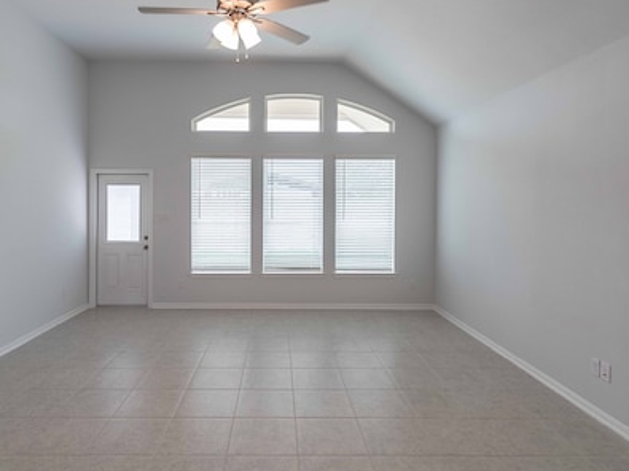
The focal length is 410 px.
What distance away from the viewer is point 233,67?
5.61 meters

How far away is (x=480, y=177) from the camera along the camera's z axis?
15.8 ft

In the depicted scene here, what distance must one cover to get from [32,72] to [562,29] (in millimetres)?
4972

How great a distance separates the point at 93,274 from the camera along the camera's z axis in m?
5.65

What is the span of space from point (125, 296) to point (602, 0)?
593cm

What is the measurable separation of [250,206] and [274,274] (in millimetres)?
1030

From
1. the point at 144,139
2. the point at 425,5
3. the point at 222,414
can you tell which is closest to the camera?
the point at 222,414

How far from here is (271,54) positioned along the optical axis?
5309mm

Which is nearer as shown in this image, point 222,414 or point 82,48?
point 222,414

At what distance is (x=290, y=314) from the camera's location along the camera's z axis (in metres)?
5.66

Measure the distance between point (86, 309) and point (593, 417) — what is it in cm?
562

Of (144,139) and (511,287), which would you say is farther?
(144,139)

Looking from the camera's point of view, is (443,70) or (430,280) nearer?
(443,70)

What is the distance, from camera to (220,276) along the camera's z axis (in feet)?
19.1

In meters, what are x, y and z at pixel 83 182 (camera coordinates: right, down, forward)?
(-3.20, -0.74, 5.42)

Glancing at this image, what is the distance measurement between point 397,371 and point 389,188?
289 cm

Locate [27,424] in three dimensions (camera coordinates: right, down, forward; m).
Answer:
(-1.94, 1.26, 2.73)

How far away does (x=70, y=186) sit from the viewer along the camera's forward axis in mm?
5084

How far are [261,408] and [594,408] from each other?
234cm

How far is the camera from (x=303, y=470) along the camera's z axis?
95.4 inches

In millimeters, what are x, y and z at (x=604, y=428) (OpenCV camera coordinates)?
(1896, 1263, 3029)

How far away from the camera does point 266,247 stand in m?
5.90

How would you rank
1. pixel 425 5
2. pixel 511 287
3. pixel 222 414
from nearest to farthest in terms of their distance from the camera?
pixel 222 414 → pixel 425 5 → pixel 511 287
